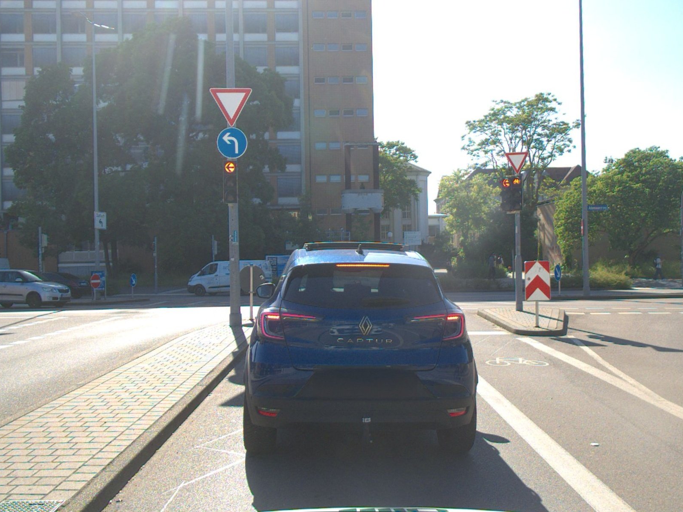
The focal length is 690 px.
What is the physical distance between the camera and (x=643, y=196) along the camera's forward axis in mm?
41232

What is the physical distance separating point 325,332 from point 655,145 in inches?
1896

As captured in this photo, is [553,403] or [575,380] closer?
[553,403]

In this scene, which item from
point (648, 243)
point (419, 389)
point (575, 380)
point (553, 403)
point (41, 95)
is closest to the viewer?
point (419, 389)

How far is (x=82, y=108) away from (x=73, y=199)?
8.10 meters

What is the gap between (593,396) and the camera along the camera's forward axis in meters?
7.54

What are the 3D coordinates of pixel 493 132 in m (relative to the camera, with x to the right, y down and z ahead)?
(15.64, -12.04, 70.37)

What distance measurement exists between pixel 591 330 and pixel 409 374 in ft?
32.7

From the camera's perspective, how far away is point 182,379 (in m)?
7.87

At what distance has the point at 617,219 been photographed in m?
42.4

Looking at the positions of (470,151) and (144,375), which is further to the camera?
(470,151)

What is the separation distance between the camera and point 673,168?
41.6 m

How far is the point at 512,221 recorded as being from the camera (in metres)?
38.7

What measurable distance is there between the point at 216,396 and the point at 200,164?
44878 millimetres

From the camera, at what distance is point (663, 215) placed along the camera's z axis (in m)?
40.9

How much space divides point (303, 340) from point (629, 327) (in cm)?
1123

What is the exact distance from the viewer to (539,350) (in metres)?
11.0

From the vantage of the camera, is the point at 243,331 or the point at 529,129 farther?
the point at 529,129

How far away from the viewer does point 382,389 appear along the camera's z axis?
4893 millimetres

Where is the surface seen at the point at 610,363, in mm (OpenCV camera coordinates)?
(3838, 1464, 9766)

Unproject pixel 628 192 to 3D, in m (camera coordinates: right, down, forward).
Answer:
(17.59, -3.72, 41.84)

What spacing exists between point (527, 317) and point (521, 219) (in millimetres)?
24674

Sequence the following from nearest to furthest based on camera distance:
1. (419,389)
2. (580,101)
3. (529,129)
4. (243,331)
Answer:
(419,389)
(243,331)
(580,101)
(529,129)
